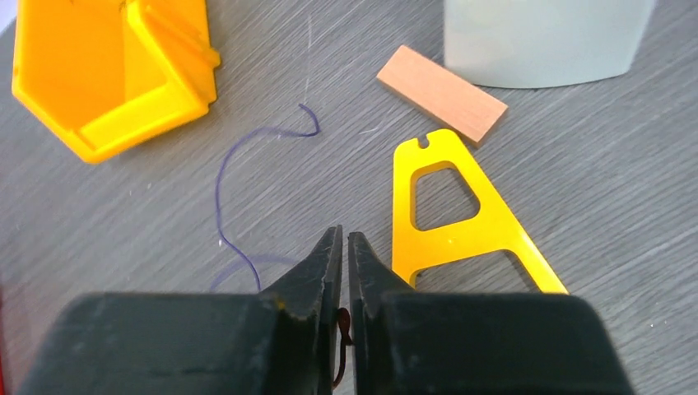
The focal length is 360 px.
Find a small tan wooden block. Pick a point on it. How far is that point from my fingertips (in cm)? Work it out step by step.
Where the fingertips would meet: at (343, 239), depth ~ 14.9 cm
Small tan wooden block: at (427, 85), depth ~ 20.3 cm
Forward = object depth - fingertip depth = 20.3 - 14.9 = 5.4 cm
Right of the fingertips ~ 4.7 cm
Down from the fingertips ~ -8.1 cm
Distance = sqrt(forward**2 + right**2 + down**2) = sqrt(5.4**2 + 4.7**2 + (-8.1)**2) = 10.8 cm
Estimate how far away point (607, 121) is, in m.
0.179
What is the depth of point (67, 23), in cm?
28.6
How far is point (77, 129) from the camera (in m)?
0.267
